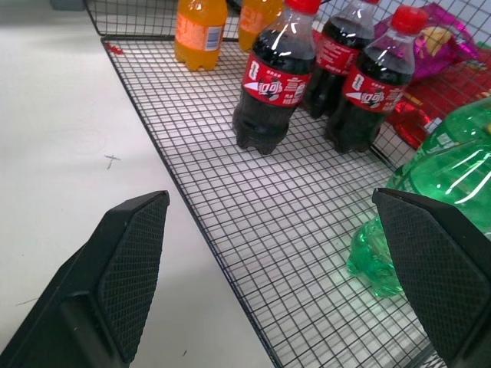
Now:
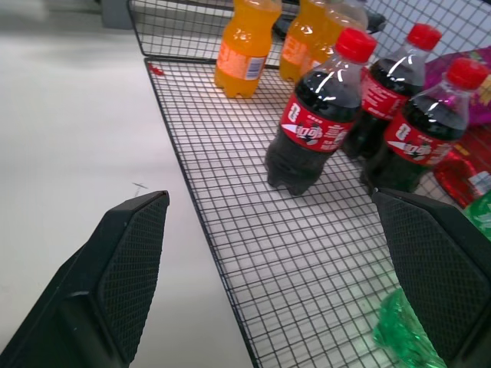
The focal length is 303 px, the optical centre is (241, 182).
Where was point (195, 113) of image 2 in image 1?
[159, 87]
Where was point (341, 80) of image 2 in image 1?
[294, 32]
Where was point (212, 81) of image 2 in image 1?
[173, 56]
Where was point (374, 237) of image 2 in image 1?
[342, 185]
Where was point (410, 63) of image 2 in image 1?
[359, 17]
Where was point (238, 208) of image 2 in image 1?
[211, 170]
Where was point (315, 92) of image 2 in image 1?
[271, 49]
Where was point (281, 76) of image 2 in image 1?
[242, 47]
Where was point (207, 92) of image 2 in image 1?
[169, 67]
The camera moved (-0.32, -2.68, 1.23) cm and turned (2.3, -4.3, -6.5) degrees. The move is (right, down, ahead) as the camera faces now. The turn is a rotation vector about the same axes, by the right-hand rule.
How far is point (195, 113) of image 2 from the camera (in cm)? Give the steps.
Same point in image 1: (159, 87)
Lens distortion: small
Without the rotation = (159, 87) rotated by (-2.3, 4.3, 6.5) degrees = (194, 94)
Disparity in y = 94 - 113 = -19 px
Pixels from centre = 94 - 182 = -88 px
Depth = (focal length × move down - pixels from centre × move ahead) / disparity = (303 × (-2.68) - (-88) × 1.23) / (-19) = (-812.04 - (-108.24)) / (-19) = -703.8 / (-19) = 37.0 cm
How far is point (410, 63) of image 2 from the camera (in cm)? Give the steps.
Same point in image 1: (359, 17)
Lens distortion: small
Without the rotation = (359, 17) rotated by (-2.3, 4.3, 6.5) degrees = (401, 43)
Disparity in y = 43 - 63 = -20 px
Pixels from centre = 43 - 182 = -139 px
Depth = (focal length × move down - pixels from centre × move ahead) / disparity = (303 × (-2.68) - (-139) × 1.23) / (-20) = (-812.04 - (-170.97)) / (-20) = -641.07 / (-20) = 32.1 cm
